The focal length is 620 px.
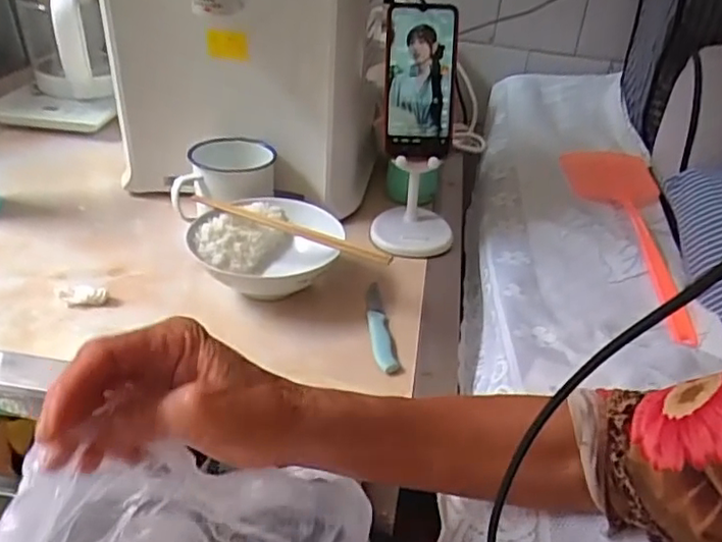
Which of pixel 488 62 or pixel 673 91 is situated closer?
pixel 673 91

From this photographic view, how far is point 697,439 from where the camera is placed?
1.061 feet

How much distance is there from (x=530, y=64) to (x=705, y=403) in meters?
0.952

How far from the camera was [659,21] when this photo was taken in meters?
0.931

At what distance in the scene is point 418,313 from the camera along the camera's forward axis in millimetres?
645

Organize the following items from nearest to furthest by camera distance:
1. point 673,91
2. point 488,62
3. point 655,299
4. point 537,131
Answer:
point 655,299
point 673,91
point 537,131
point 488,62

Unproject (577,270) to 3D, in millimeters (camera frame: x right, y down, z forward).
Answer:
(252, -1, 712)

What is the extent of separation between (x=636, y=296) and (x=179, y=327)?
1.741 ft

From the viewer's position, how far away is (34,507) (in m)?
0.276

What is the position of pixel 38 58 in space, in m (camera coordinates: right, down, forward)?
(-0.493, -0.325, 0.972)

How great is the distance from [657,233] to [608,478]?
504 millimetres

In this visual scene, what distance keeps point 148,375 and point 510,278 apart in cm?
46.0

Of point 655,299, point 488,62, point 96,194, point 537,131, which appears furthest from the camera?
point 488,62

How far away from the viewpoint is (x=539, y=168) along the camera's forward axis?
933 mm

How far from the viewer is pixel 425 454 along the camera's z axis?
365 millimetres

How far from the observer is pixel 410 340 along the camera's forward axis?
598mm

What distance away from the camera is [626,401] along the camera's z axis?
0.386m

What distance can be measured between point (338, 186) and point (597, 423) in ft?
2.252

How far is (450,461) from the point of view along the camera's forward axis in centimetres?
37.1

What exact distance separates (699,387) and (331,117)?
669mm

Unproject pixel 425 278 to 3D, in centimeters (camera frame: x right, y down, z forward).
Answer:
(7.5, 0.9, 71.2)

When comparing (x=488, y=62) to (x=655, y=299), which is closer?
(x=655, y=299)

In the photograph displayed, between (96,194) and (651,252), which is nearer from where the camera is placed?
(651,252)
